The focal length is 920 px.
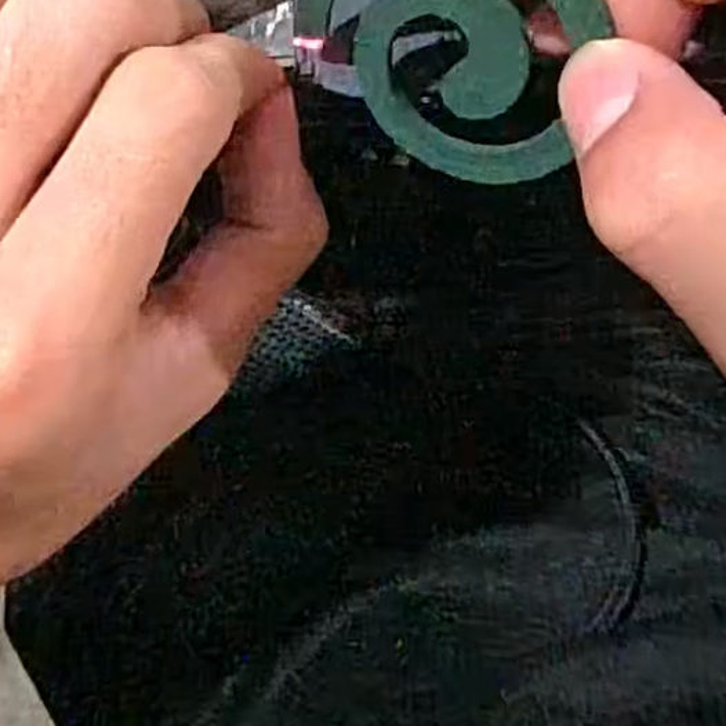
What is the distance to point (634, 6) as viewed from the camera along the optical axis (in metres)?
0.136

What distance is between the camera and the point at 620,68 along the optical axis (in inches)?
5.31

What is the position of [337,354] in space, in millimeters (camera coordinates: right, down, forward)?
(-10, -6, 357)

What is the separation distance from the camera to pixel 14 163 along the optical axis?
12.6 centimetres

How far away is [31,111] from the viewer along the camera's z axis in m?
0.125

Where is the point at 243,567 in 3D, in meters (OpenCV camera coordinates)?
(-0.044, 0.069, 0.352)

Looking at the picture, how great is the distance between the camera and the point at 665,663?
322 mm

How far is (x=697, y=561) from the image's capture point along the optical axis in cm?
32.2

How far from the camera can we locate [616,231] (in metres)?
0.131

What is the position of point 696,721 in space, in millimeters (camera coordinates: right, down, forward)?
(100, 104, 319)

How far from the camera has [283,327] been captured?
356mm

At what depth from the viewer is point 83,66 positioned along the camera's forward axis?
0.129m
